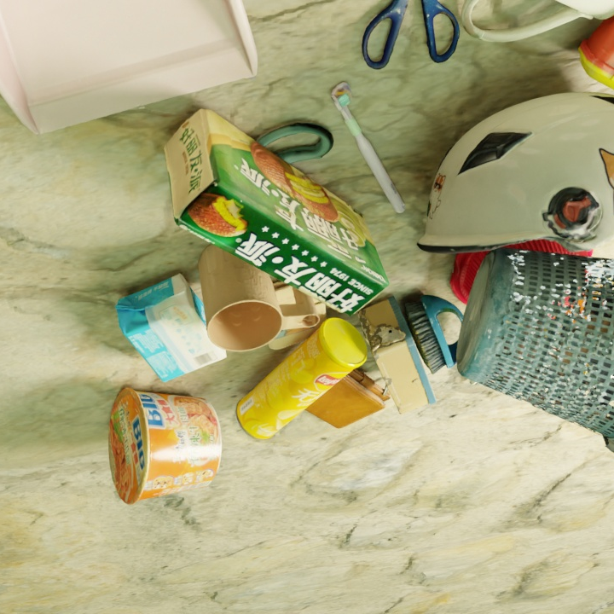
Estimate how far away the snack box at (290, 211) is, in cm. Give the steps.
Edges: (165, 146), (382, 290)
Actual size parallel to the image plane ≈ 25.8 cm
Size in the image = √((382 - 165)² + (290 - 146)²) = 260 px
Focal length ≈ 780 px
Depth = focal length × actual size / size in the image = 780 × 25.8 / 260 = 77.4 cm
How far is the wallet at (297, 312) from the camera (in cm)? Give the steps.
Edges: (278, 283), (278, 349)
Actual size parallel to the image plane ≈ 8.4 cm
Size in the image = 349 - 283 = 66 px
Depth = focal length × actual size / size in the image = 780 × 8.4 / 66 = 99.3 cm
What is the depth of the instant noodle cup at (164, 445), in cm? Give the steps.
Edges: (132, 388), (132, 503)
Actual size parallel to the image plane ≈ 15.4 cm
Size in the image = 503 - 388 = 115 px
Depth = focal length × actual size / size in the image = 780 × 15.4 / 115 = 104.5 cm
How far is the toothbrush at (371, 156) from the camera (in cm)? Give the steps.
Edges: (337, 85), (397, 212)
Actual size parallel to the image plane ≈ 14.9 cm
Size in the image = √((397 - 337)² + (212 - 85)²) = 140 px
Depth = focal length × actual size / size in the image = 780 × 14.9 / 140 = 83.0 cm
